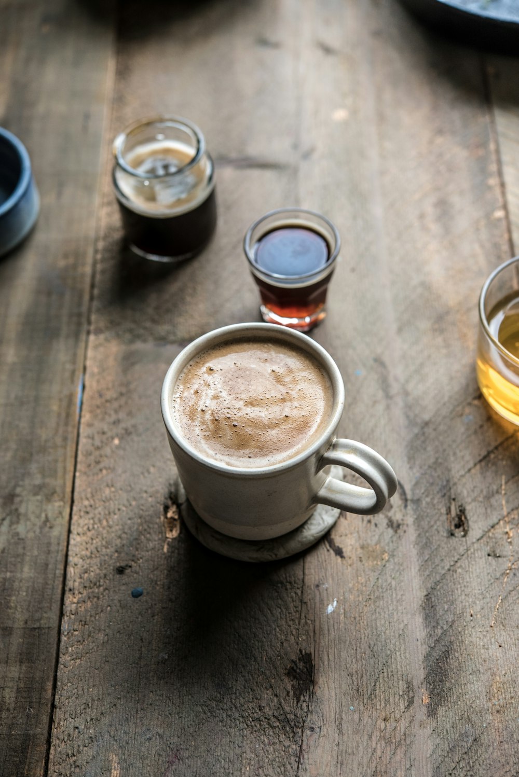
Prompt: Is the round coaster under mug at (265,545) located more distant from the camera compared to the small glass jar? Return a boolean.
Response: false

Prompt: dist the round coaster under mug at (265,545) to the small glass jar at (165,188)?
Response: 22.7 cm

Prompt: Which is closer: point (72,5), the white ceramic mug at (284,480)?
Response: the white ceramic mug at (284,480)

Prompt: Pick the farther one: point (82,73) or point (268,518).
Response: point (82,73)

Prompt: What's the distance from my viewpoint to the mug rim at (256,332)?
Response: 54.3 cm

